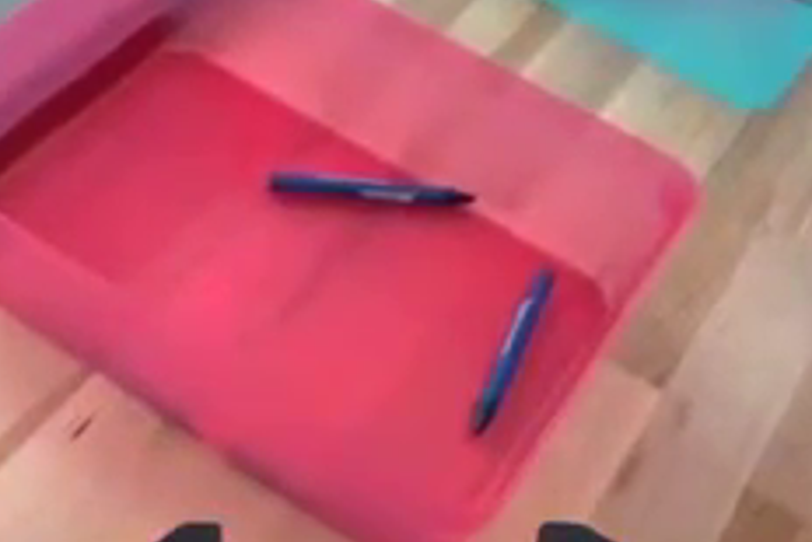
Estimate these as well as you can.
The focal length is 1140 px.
Question: teleop here, will the pink bin located at (197, 71) fit between the pads at 18 centimetres open?
Answer: No.

Question: Checking: how far is the pink bin located at (197, 71) from the black pen located at (540, 288)?
Answer: As the crow flies, the pink bin located at (197, 71) to the black pen located at (540, 288) is 18.9 centimetres.

Question: Depth reading at the pink bin located at (197, 71)?
Answer: The camera's distance to the pink bin located at (197, 71) comes out to 52.7 centimetres.

